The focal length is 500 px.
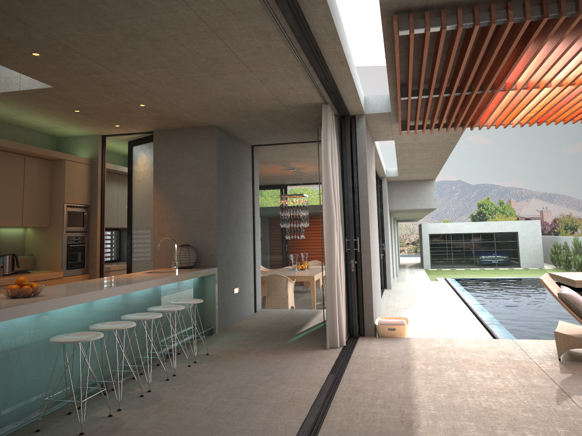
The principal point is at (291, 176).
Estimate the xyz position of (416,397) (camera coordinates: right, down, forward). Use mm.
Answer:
(1028, 1822, 4120)

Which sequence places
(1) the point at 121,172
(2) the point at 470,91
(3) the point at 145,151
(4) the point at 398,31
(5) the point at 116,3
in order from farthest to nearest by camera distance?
(1) the point at 121,172, (3) the point at 145,151, (2) the point at 470,91, (4) the point at 398,31, (5) the point at 116,3

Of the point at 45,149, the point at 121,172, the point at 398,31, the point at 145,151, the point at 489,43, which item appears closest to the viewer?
the point at 398,31

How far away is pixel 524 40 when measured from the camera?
13.0 feet

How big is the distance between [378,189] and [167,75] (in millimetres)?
10517

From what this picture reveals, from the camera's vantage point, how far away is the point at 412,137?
8.73 metres

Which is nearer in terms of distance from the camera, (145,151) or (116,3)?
(116,3)

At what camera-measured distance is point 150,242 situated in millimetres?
7695

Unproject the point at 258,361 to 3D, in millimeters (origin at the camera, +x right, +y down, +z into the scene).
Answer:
(-347, 1979, 5337)

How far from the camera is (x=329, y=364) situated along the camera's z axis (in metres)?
5.17

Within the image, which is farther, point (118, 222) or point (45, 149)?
point (118, 222)

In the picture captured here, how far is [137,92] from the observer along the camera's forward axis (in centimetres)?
557

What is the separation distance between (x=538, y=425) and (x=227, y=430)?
2.16 metres

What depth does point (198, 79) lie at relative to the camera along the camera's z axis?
5167mm

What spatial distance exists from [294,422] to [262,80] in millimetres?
3248

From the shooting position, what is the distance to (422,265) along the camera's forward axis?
33.2m

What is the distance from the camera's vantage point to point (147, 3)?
11.4ft

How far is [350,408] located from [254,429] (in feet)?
2.74

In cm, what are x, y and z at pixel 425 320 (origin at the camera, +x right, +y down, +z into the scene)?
(251, 269, 933)

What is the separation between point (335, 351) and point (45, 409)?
3.08 m

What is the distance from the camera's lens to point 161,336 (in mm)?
5742

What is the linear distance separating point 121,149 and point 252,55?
5390mm

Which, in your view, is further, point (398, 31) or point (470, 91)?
point (470, 91)
